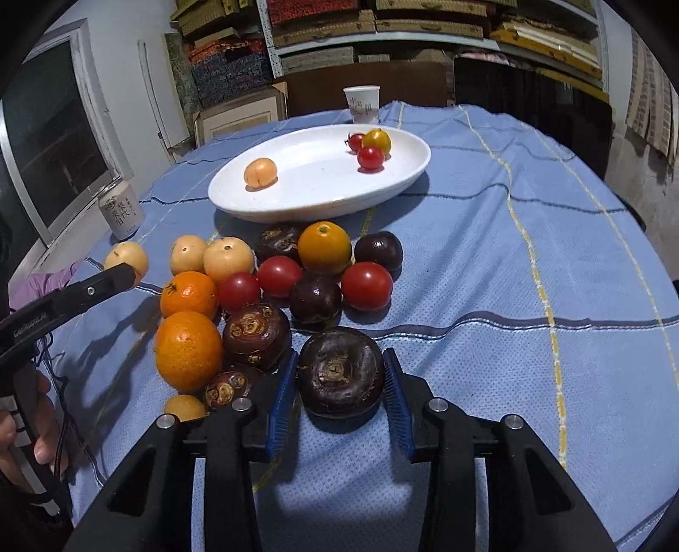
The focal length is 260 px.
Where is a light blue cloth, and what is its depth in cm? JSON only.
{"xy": [467, 321], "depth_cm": 13.9}
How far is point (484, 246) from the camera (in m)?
0.179
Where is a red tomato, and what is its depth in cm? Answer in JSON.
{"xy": [366, 282], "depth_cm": 14.7}
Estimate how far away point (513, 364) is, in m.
0.120
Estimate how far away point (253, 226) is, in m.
0.246
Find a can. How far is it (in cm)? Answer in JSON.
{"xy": [128, 223], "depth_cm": 29.5}
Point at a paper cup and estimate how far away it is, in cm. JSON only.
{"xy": [361, 98], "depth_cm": 40.5}
